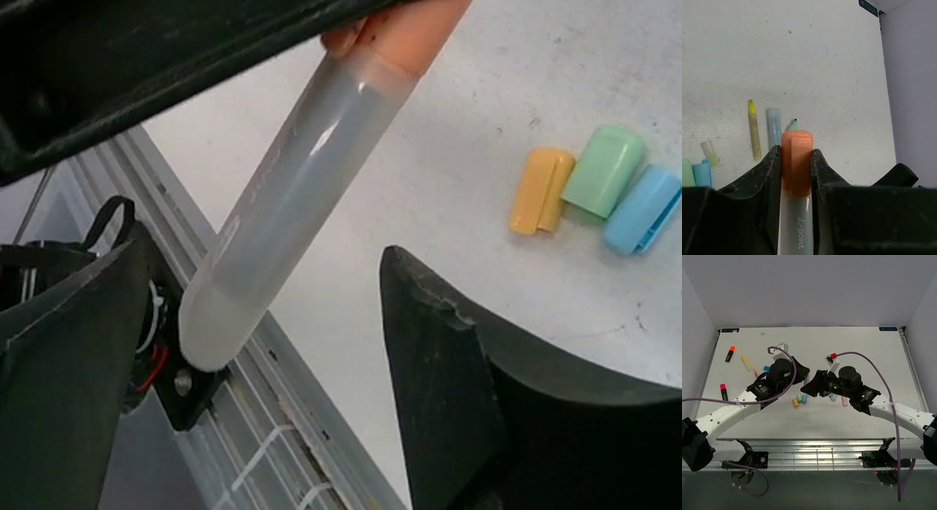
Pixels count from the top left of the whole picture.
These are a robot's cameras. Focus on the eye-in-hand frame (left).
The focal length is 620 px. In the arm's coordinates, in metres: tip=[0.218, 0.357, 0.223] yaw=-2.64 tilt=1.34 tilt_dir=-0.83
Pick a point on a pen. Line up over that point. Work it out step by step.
Pen: pixel (302, 199)
Going straight down, the gripper lands at: (262, 260)
Gap right in the image ≈ 0.035 m
Gap up in the image ≈ 0.001 m
Image right, in the arm's axes = (cos(yaw), sin(yaw)) = (cos(-2.64), sin(-2.64)) = (-0.877, -0.481)
Image up, in the arm's axes = (-sin(yaw), cos(yaw)) = (0.481, -0.877)
Move = gap right · image right + gap up · image up = 0.035 · (-0.877, -0.481) + 0.001 · (0.481, -0.877) = (-0.030, -0.018) m
Target = tip + move = (0.218, 0.357) + (-0.030, -0.018) = (0.188, 0.339) m
Distance to move = √((-0.030)² + (-0.018)²) = 0.035 m
Lined up already (within 0.02 m)? 0.035 ≥ 0.02, so no
